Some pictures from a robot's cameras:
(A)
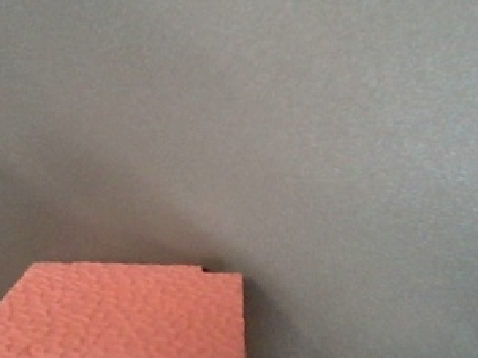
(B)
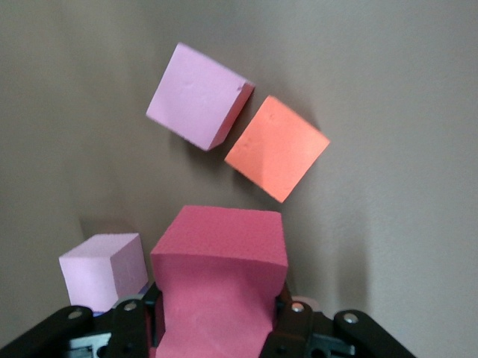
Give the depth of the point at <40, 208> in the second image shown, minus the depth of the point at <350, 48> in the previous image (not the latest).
191 mm
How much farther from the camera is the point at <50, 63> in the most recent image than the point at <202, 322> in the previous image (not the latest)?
165 mm
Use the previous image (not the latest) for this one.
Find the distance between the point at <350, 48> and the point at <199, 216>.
57 mm
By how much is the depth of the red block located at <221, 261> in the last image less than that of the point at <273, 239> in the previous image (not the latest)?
48 mm
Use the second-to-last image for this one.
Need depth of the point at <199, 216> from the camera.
166 mm
